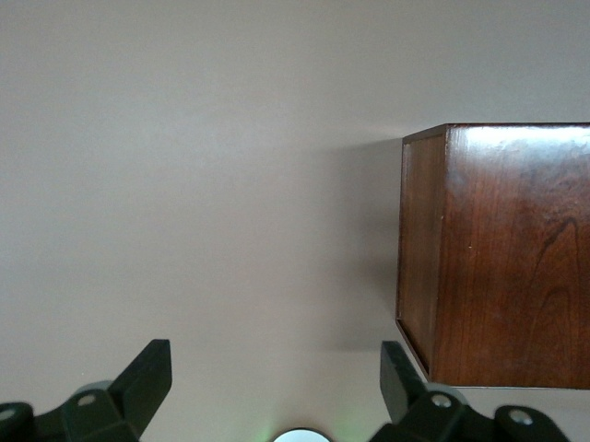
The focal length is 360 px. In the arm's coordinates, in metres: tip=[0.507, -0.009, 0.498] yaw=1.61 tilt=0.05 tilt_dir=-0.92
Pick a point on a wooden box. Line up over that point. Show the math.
Wooden box: at (494, 273)
Going straight down, the gripper lands at: (304, 226)
Gap right in the image ≈ 0.244 m
Gap up in the image ≈ -0.037 m
Image right, in the arm's axes = (cos(yaw), sin(yaw)) = (cos(1.61), sin(1.61)) = (-0.039, 0.999)
Image up, in the arm's axes = (-sin(yaw), cos(yaw)) = (-0.999, -0.039)
Move = gap right × image right + gap up × image up = 0.244 × (-0.039, 0.999) + (-0.037) × (-0.999, -0.039) = (0.027, 0.245) m
New position = tip + move = (0.507, -0.009) + (0.027, 0.245) = (0.534, 0.236) m
Distance to move = √(0.027² + 0.245²) = 0.246 m
Lined up before the move (within 0.02 m)? 0.246 ≥ 0.02, so no
